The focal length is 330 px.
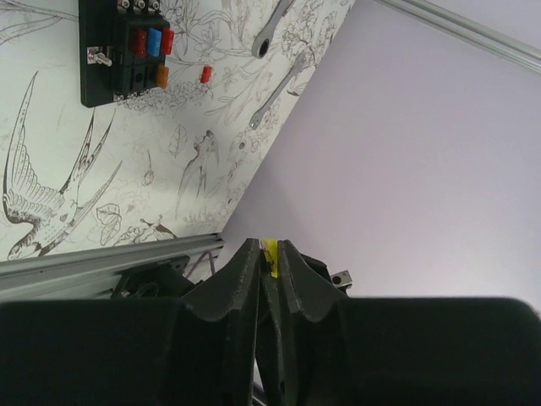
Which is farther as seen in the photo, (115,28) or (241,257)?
(115,28)

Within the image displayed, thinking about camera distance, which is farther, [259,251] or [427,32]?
[427,32]

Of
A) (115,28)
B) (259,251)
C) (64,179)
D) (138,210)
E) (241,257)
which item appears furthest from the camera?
(138,210)

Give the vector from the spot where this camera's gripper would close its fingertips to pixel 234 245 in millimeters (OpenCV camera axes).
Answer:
(-88, 89, 703)

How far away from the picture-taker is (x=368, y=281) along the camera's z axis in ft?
2.579

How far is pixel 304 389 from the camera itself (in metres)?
0.073

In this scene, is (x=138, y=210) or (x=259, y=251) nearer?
(x=259, y=251)

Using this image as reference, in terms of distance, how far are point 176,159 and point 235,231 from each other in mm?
434

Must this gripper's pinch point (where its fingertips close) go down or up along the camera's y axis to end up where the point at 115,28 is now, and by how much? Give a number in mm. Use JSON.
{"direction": "up", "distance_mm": 146}

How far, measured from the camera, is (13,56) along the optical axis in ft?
0.662

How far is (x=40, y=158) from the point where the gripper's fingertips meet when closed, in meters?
0.209

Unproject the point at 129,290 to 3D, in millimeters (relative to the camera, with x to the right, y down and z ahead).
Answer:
(-211, 129, 491)

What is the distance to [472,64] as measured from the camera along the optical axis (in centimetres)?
72.7

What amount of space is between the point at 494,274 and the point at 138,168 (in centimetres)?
76.3

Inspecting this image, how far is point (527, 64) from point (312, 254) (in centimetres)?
62.0

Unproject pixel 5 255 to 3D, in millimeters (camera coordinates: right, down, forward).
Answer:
(-223, 43, 274)

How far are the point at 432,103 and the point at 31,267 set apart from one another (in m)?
0.791

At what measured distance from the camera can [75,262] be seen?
1.198 ft

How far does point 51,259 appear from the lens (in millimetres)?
327

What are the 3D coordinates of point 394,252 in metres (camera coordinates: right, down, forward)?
(0.288, 0.113, 0.771)

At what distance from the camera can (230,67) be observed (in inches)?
16.96

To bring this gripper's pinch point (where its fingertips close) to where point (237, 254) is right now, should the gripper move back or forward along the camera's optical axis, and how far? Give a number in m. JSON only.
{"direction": "back", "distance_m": 0.031}

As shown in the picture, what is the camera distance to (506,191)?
71.8 centimetres

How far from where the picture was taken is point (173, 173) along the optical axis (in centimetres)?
44.9

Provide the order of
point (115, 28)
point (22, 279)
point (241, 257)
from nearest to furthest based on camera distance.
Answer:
point (241, 257), point (115, 28), point (22, 279)

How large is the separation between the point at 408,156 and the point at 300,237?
1.031 feet

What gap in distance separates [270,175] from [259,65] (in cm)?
35.2
